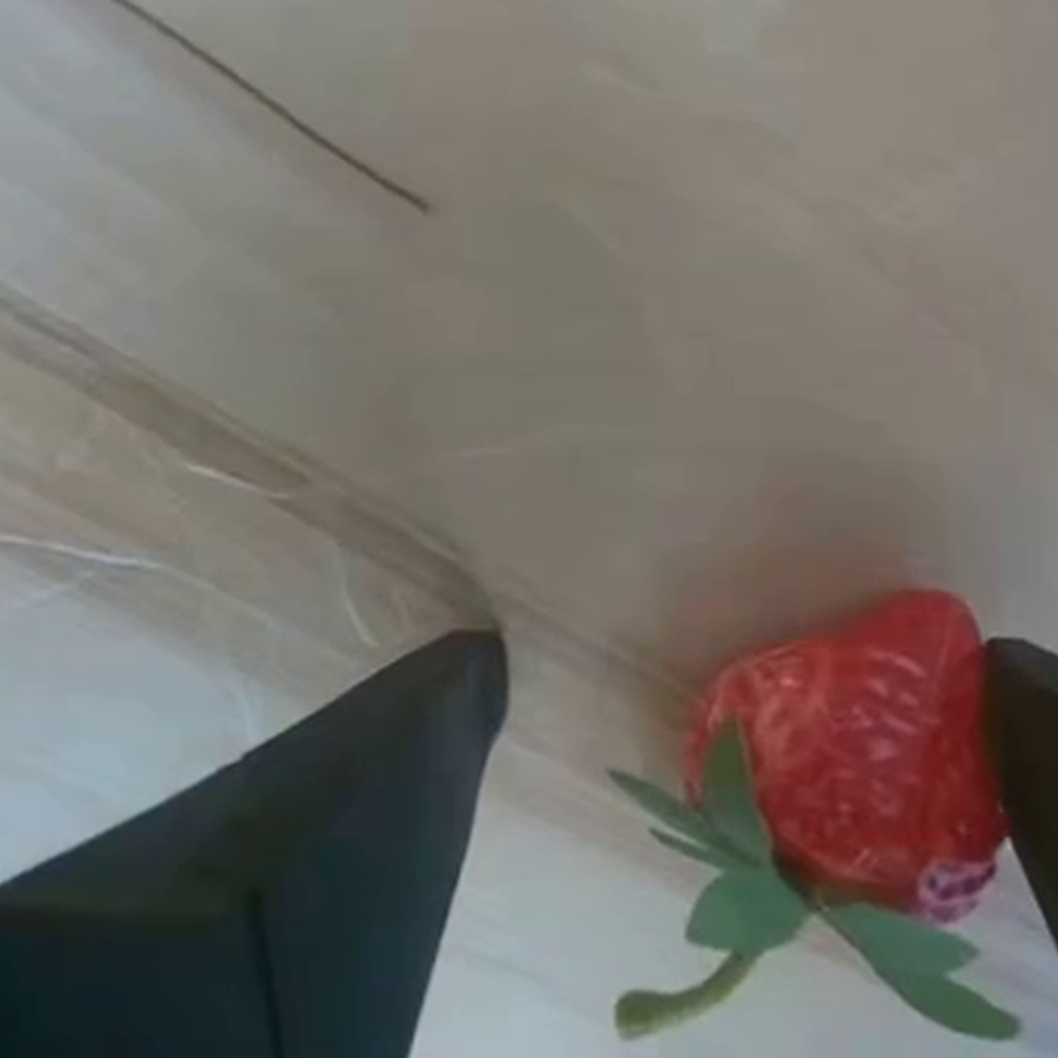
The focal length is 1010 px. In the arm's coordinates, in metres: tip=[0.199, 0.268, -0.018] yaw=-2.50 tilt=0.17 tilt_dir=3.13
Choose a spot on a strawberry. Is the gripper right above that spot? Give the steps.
Strawberry: pixel (857, 759)
Where the gripper would land: (752, 677)
Error right in the picture ≈ 0.007 m
Error up in the picture ≈ 0.001 m
Picture right, in the arm's axes = (cos(yaw), sin(yaw)) = (cos(-2.50), sin(-2.50)) = (-0.801, -0.598)
Picture up, in the arm's axes = (-sin(yaw), cos(yaw)) = (0.598, -0.801)
Move = error right × picture right + error up × picture up = 0.007 × (-0.801, -0.598) + 0.001 × (0.598, -0.801) = (-0.005, -0.005) m
New position = tip + move = (0.199, 0.268) + (-0.005, -0.005) = (0.194, 0.263) m
Length of the move = √((-0.005)² + (-0.005)²) = 0.007 m
Lined up (within 0.02 m)? 0.007 < 0.02, so yes
